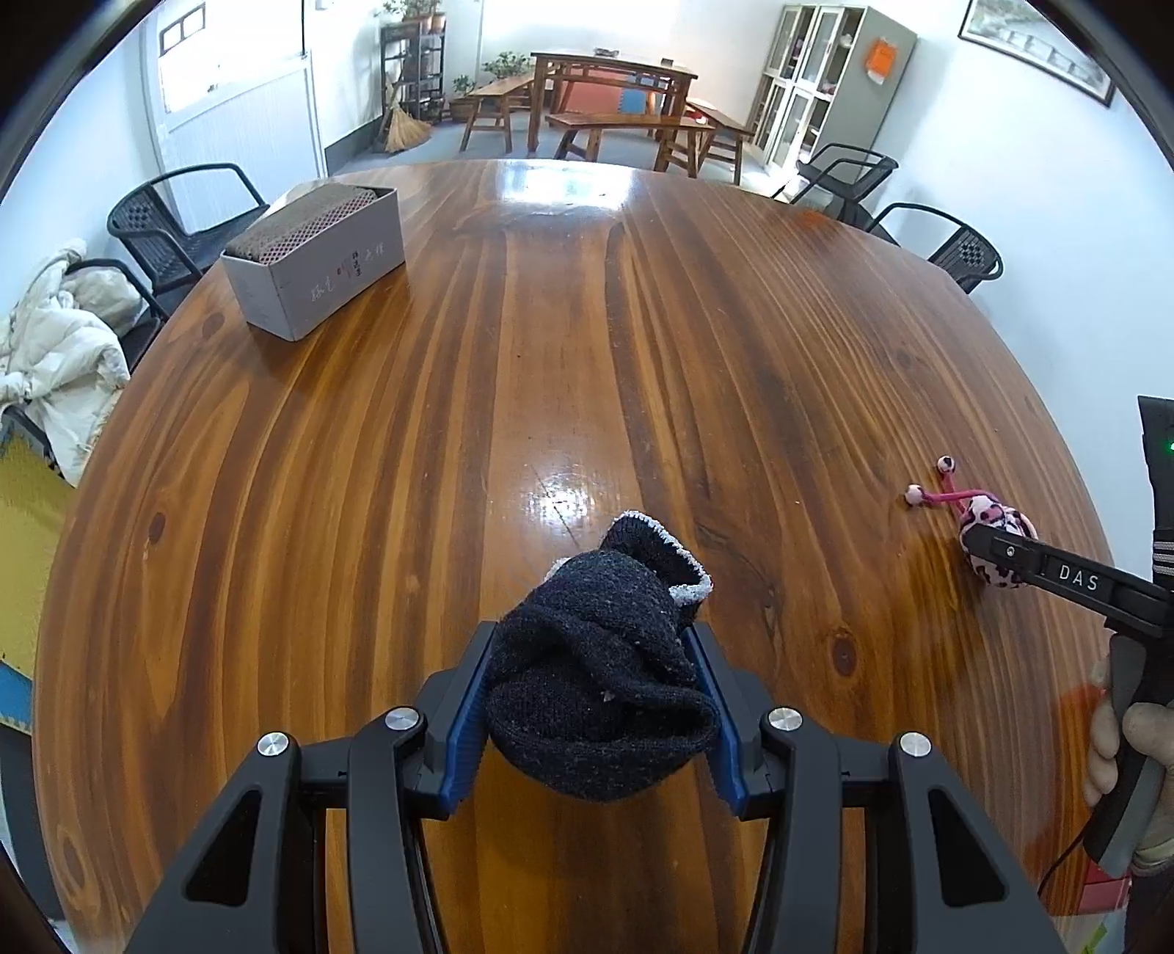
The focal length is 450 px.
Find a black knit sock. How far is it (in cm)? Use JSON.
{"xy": [599, 682], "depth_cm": 8.3}
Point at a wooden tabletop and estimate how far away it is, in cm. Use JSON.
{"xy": [573, 352], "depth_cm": 23.4}
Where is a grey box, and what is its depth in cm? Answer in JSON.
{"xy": [316, 253], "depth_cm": 19.0}
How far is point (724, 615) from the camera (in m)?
0.17
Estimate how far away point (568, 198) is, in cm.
34.3
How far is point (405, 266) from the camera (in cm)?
26.2
